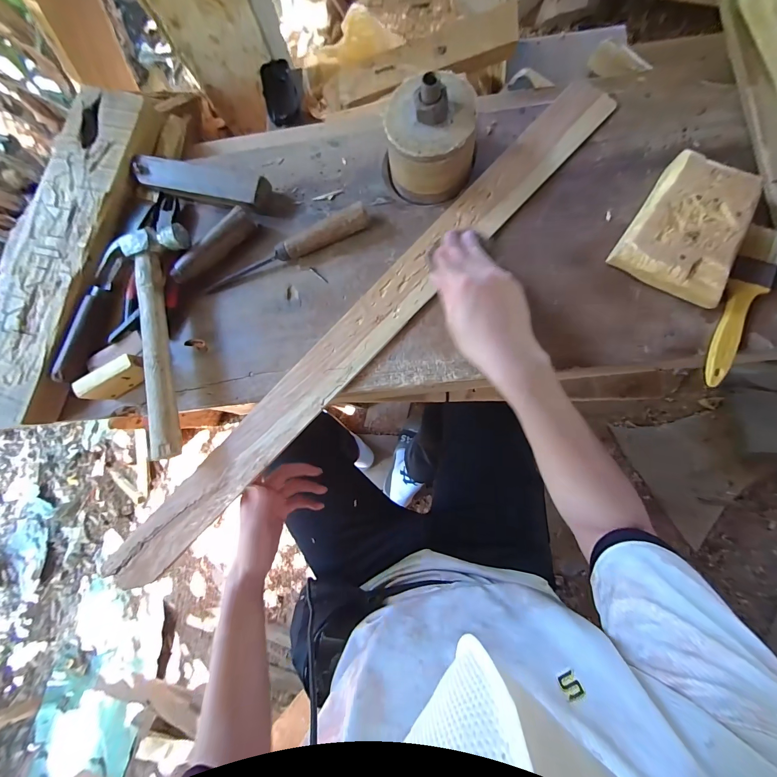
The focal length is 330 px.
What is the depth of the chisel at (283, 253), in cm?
41.3
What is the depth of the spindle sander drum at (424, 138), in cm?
37.6
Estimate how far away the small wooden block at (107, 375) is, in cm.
41.4
